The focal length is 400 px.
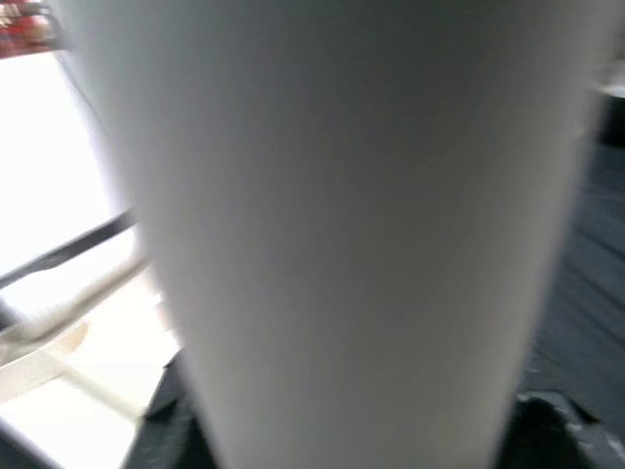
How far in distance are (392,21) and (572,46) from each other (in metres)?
0.020

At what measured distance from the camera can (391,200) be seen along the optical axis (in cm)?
4.4

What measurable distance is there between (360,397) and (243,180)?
0.124ft

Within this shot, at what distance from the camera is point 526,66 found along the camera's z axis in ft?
0.134

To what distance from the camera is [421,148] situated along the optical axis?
0.137ft

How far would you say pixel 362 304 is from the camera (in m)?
0.051

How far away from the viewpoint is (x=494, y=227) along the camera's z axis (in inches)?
1.92

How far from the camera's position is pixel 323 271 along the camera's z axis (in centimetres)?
4.8

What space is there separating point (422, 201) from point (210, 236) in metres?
0.025

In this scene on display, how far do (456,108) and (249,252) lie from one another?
2.8 centimetres

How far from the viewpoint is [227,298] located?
2.03 inches

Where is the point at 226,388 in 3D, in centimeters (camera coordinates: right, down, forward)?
(-1.4, 2.6, 6.4)

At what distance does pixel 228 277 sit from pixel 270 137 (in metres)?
0.018

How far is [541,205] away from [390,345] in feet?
0.090

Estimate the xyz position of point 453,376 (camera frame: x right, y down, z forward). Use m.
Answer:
(0.022, 0.022, 0.060)

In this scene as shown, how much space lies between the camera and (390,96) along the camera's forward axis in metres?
0.040

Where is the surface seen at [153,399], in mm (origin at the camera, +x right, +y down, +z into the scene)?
(-28, 30, 69)

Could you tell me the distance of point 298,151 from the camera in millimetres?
42
